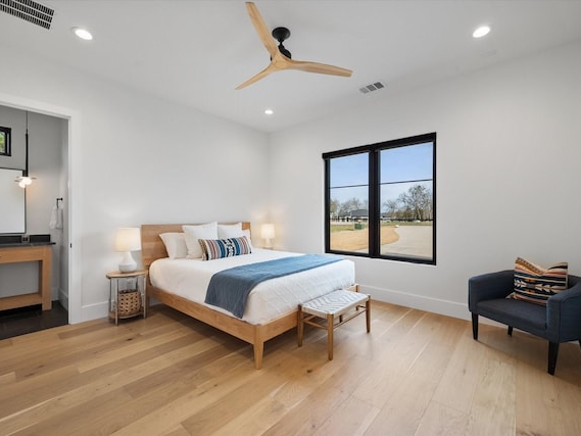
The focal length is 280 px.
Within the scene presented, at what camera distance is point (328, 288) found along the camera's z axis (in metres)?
3.13

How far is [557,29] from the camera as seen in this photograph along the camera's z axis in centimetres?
259

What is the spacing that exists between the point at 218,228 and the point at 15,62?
9.43 ft

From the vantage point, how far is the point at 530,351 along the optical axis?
2.63 m

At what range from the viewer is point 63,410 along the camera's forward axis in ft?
5.85

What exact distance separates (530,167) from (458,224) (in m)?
0.89

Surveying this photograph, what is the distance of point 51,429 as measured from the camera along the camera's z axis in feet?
5.35

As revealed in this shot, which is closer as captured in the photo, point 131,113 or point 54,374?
point 54,374

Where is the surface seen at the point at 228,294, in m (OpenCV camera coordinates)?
(-0.58, 0.70, 2.56)

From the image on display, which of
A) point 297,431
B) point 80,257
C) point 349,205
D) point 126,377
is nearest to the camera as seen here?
point 297,431

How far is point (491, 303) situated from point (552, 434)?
3.90 feet

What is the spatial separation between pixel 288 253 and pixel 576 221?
3.16 m

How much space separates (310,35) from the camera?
2.63 meters

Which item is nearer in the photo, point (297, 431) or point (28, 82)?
point (297, 431)

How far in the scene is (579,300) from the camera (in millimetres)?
2238

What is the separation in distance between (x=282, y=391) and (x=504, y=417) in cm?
143

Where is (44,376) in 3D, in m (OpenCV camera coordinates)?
(-1.94, 1.24, 2.16)

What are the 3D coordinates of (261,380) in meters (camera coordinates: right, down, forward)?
(-0.22, 1.25, 2.16)

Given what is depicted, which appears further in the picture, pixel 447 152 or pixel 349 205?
pixel 349 205

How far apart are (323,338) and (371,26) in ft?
9.85

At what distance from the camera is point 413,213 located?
12.9 feet

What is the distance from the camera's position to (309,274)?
9.70ft

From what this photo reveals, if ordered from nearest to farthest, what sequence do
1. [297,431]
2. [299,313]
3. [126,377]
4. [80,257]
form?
[297,431], [126,377], [299,313], [80,257]
